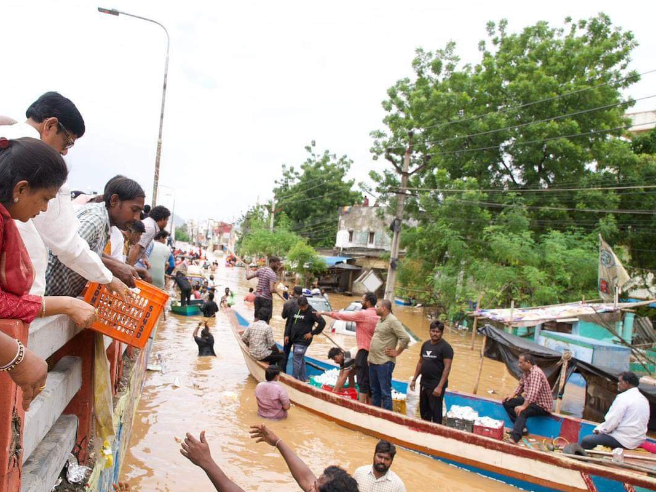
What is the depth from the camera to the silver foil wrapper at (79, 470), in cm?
295.1
